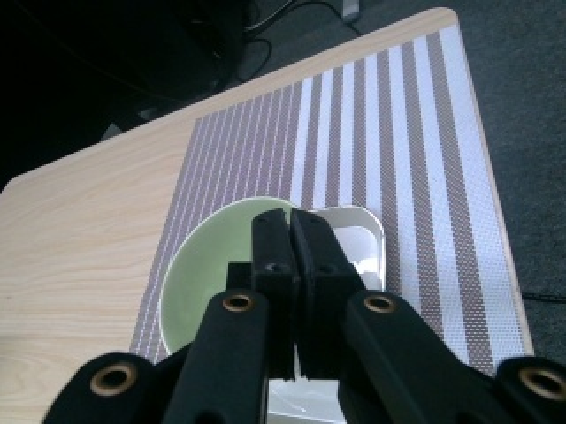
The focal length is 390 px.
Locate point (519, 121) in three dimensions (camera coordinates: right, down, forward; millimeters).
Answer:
(536, -208, 928)

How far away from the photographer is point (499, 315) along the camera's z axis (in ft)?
0.73

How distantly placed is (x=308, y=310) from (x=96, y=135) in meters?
1.78

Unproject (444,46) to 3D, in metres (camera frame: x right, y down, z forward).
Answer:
(0.139, -0.144, 0.346)

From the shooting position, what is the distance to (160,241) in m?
0.40

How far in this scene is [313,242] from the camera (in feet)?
0.30

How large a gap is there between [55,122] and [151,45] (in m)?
0.50

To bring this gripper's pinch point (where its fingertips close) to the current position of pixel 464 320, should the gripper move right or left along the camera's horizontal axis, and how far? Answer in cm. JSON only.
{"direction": "right", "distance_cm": 10.5}

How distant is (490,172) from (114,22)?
1586mm

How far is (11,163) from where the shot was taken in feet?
4.05

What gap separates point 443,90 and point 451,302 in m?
0.18

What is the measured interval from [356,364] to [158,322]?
0.31 m

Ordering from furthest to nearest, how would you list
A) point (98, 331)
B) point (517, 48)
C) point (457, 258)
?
point (517, 48), point (98, 331), point (457, 258)

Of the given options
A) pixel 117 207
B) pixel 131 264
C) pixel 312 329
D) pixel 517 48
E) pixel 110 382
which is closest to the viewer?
pixel 110 382

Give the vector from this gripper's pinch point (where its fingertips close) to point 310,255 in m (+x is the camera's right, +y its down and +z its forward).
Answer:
(0.008, 0.003, -0.028)

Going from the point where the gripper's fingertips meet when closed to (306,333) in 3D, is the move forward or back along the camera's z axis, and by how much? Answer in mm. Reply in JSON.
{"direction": "back", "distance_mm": 32}

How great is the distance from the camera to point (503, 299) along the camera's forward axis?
0.23 m

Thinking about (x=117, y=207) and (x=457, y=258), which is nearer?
(x=457, y=258)

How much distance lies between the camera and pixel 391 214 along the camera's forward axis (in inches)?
11.28

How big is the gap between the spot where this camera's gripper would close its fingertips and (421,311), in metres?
0.17

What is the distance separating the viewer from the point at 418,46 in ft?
1.19

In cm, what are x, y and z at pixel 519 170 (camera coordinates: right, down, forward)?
(50.0, -8.9, 86.6)

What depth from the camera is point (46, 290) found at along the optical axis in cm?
45.7

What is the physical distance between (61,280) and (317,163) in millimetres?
347

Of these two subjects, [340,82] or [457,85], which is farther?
[340,82]

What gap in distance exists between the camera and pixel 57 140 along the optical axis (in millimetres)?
1413

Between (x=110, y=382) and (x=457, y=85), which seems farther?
(x=457, y=85)
